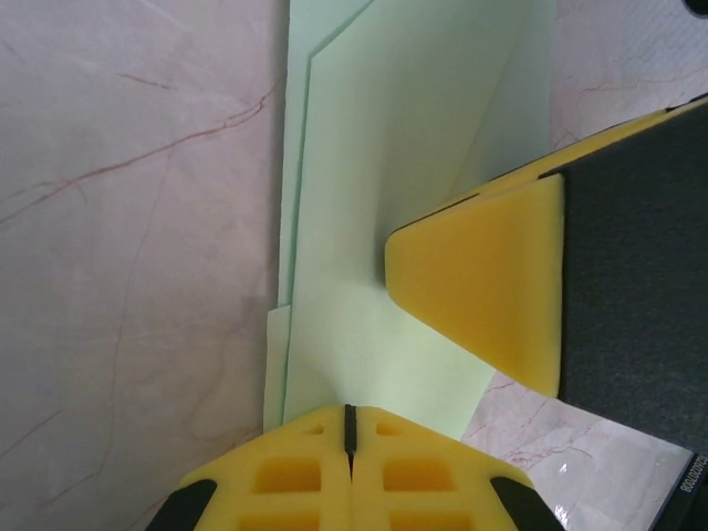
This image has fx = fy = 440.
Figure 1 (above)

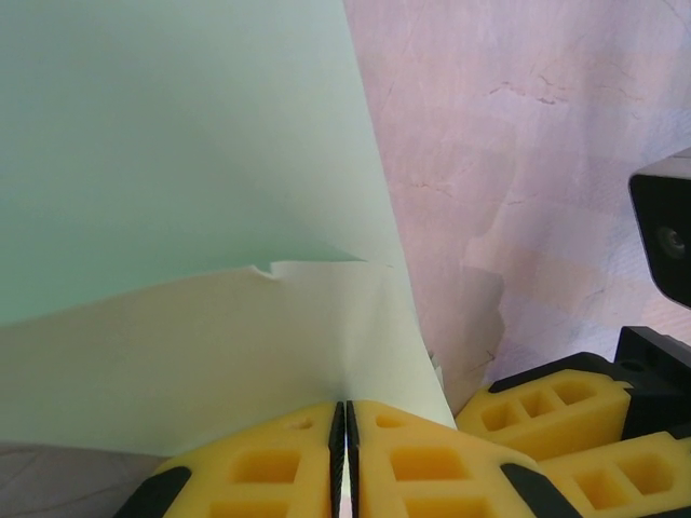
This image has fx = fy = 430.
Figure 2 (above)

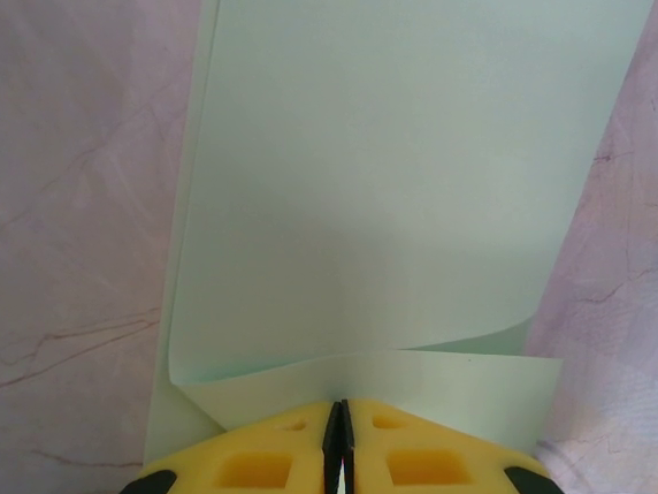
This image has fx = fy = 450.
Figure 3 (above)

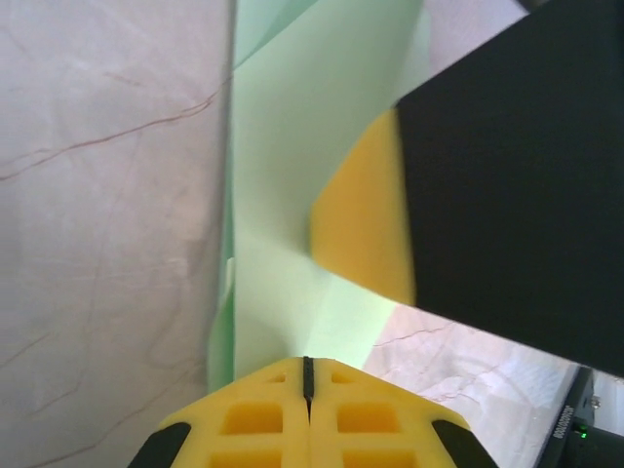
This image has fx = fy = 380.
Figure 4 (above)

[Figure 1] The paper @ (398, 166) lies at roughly 9.7 centimeters from the camera.
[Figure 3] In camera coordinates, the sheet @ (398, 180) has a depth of 8.3 centimeters.
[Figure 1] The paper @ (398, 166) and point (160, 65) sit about 5.2 centimeters from each other.
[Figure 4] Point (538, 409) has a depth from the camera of 28.7 centimeters.
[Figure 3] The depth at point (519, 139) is 9.8 centimeters.
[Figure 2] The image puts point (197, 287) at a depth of 6.2 centimeters.
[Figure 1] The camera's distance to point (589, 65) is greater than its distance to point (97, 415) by 8.2 centimeters.
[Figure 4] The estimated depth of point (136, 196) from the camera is 7.6 centimeters.
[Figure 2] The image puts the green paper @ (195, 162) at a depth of 5.6 centimeters.
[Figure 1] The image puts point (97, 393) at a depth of 6.4 centimeters.
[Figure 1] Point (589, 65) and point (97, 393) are 16.9 centimeters apart.
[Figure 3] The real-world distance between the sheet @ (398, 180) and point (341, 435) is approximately 4.7 centimeters.
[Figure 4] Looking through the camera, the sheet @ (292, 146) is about 10.5 centimeters away.
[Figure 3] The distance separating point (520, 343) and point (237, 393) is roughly 8.6 centimeters.
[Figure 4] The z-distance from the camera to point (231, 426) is 6.9 centimeters.
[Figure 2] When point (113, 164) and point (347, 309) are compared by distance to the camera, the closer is point (113, 164).
